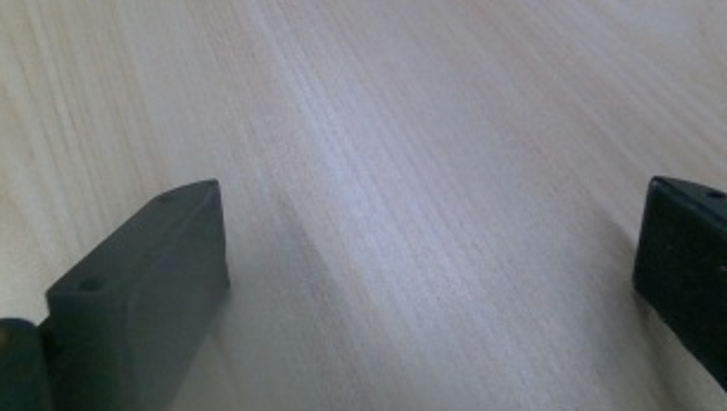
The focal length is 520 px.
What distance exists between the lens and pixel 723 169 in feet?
0.361

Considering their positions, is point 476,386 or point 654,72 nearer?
point 476,386

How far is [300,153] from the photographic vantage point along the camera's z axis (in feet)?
0.386

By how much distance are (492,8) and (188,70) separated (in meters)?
0.081

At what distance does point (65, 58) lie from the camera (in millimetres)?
134

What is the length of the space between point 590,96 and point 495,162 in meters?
0.031

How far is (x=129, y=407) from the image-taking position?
0.064 metres

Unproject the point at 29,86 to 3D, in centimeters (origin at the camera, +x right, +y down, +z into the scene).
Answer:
(-8.3, -3.0, 13.0)

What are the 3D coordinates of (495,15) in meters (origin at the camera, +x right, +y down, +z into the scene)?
(0.035, -0.051, 0.133)

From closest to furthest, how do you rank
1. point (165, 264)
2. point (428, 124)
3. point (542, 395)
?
1. point (165, 264)
2. point (542, 395)
3. point (428, 124)

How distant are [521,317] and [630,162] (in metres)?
0.044

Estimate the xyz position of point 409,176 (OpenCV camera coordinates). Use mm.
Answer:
(10, -6, 114)

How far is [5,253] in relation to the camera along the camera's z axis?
11.0cm

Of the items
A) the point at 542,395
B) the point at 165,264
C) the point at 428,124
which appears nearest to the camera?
the point at 165,264

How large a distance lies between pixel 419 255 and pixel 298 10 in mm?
76

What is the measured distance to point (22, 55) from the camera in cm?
13.5

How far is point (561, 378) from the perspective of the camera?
0.094m

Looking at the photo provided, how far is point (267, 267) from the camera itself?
10.6 cm

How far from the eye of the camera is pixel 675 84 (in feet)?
0.396

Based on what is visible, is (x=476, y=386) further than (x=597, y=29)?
No

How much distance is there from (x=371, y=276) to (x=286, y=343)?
0.021 meters

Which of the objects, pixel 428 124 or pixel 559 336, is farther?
pixel 428 124

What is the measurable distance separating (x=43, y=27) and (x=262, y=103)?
2.67 inches
